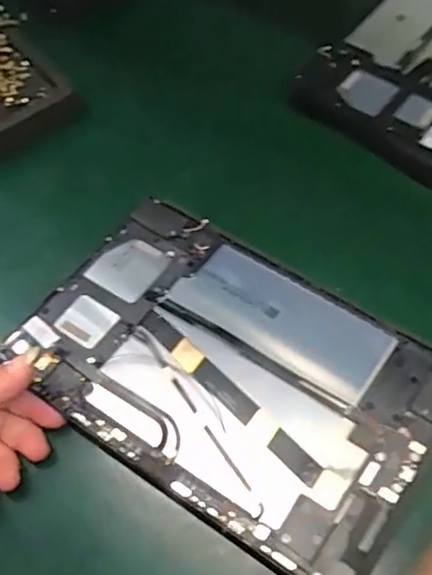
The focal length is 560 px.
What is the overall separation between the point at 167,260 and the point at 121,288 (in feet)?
0.115

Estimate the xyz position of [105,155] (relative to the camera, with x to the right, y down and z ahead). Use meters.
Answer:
(-0.087, -0.104, 0.484)

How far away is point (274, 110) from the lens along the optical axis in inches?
19.87

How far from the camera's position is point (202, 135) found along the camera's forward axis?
1.656 feet

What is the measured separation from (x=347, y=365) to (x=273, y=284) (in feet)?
0.239

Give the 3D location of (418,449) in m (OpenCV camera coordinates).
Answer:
(0.110, 0.088, 0.286)

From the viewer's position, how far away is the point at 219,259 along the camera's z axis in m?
0.373

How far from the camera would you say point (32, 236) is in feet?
1.564

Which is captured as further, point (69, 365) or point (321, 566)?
point (69, 365)

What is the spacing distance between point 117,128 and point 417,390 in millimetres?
323

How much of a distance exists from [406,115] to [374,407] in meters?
0.243

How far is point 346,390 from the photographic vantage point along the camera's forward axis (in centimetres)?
31.0

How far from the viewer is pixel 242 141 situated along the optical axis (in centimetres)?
51.1

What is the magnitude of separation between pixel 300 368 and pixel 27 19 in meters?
0.396

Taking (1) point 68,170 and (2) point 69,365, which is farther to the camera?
(1) point 68,170

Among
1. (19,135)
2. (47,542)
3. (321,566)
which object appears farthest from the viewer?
(19,135)

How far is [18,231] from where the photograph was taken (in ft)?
1.548

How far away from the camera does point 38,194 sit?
47.1cm

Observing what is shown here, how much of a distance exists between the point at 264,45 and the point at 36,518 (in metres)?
0.418

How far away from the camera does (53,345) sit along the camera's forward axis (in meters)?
0.349

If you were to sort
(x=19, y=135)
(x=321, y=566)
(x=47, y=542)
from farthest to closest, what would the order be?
(x=19, y=135)
(x=47, y=542)
(x=321, y=566)

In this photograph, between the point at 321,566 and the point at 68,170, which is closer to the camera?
the point at 321,566

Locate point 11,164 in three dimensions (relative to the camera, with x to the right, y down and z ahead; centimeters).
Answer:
(-15.3, -9.0, 46.3)
